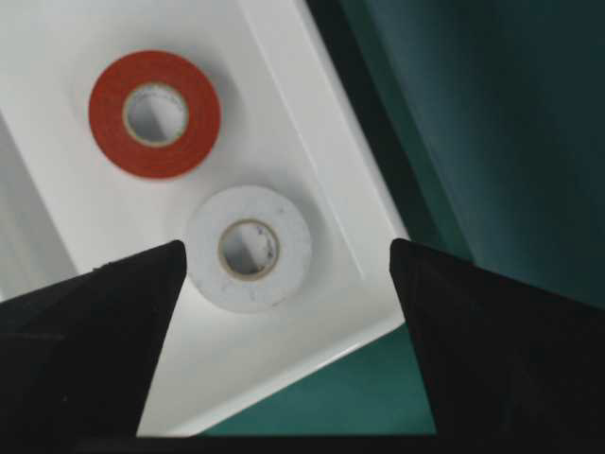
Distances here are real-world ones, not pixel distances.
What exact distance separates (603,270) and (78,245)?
1.056 feet

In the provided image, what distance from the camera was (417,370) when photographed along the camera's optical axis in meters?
0.401

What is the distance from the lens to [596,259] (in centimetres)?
38.7

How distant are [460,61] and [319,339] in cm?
18.7

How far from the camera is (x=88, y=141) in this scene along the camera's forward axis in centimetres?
35.7

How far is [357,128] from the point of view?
0.353m

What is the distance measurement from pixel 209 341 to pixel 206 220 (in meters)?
0.075

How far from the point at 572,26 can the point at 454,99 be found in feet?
0.270

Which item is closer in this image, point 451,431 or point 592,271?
point 451,431

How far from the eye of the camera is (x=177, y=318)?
0.367m

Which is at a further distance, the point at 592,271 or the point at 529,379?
the point at 592,271

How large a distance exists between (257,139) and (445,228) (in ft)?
0.439

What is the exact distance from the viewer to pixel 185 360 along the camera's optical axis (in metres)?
0.367

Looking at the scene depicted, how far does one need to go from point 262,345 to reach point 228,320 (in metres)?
0.026

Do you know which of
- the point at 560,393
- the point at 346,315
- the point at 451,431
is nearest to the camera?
the point at 560,393

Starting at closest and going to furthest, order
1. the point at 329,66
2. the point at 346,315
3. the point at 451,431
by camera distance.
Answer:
the point at 451,431, the point at 329,66, the point at 346,315

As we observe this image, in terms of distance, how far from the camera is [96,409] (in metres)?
0.118

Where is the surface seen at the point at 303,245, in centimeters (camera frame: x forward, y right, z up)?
(36.4, 0.3, -0.5)

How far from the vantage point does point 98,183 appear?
358mm

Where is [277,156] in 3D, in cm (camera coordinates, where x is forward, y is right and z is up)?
(38.0, -1.3, 4.9)

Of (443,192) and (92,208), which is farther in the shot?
(443,192)

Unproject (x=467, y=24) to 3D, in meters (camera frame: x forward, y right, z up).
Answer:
(0.367, 0.101, 0.127)

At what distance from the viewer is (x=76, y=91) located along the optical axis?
355mm
